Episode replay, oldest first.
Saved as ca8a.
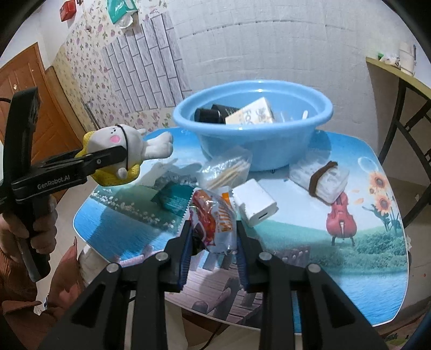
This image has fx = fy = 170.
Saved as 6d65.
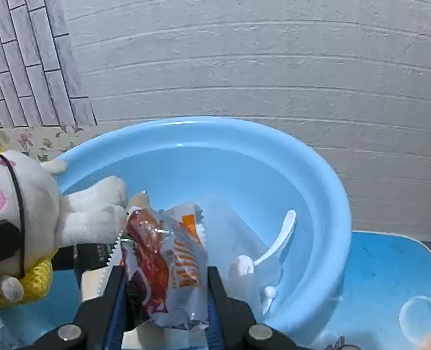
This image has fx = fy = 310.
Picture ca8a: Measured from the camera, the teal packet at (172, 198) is 0.236 metres away.
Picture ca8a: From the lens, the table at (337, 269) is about 0.117 metres away.
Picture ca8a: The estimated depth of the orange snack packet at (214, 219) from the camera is 0.106 metres.
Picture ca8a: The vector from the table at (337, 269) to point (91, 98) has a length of 1.799 metres.
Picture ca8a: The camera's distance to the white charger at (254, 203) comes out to 0.174 metres.
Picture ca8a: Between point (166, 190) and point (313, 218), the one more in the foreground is point (313, 218).
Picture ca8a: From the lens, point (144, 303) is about 0.044 metres away.
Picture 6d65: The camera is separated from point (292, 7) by 0.556 metres.
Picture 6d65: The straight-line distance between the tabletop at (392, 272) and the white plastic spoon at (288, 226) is 0.122 metres.
